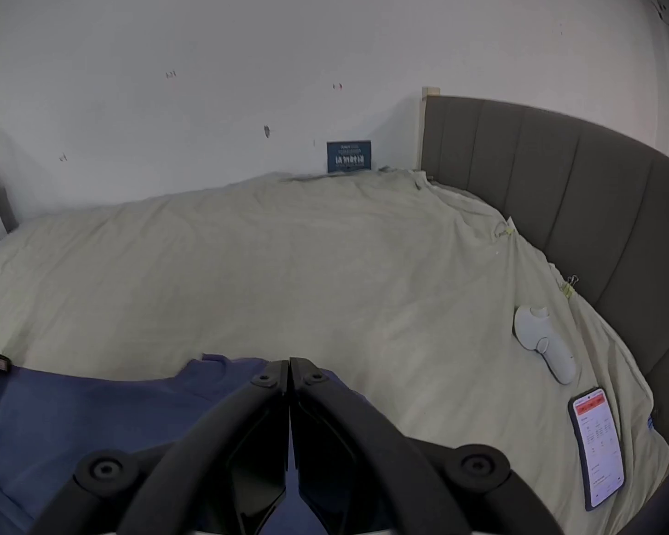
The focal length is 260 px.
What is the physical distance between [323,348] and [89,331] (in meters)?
0.377

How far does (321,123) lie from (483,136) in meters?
0.578

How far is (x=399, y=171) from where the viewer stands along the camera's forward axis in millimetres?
914

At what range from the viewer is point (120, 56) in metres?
0.520

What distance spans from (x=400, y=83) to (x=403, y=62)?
0.289 ft

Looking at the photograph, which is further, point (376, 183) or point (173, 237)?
point (376, 183)

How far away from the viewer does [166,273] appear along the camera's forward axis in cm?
41.9

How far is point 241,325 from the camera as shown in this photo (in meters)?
0.338

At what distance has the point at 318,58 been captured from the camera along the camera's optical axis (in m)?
0.730

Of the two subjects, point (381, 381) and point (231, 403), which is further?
point (381, 381)

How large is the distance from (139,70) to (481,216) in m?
1.212

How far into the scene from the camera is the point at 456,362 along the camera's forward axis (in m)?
0.293

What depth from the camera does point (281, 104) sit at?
0.805 m

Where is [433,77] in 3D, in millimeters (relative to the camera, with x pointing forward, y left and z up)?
(824, -429, 740)

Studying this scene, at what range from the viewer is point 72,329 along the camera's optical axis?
280 mm

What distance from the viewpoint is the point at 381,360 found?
0.990ft

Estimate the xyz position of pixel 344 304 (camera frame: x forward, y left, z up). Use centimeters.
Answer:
(37.3, -1.5, -5.3)

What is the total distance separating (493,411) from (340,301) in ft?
0.833

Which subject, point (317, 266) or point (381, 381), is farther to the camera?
point (317, 266)

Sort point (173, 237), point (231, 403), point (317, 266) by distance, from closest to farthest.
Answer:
1. point (231, 403)
2. point (317, 266)
3. point (173, 237)

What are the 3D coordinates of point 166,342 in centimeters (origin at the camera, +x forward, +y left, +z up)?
(30.2, 22.7, -10.9)

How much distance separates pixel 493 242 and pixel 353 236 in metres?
0.295

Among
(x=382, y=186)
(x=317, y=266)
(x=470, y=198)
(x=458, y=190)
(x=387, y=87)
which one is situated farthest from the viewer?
(x=387, y=87)
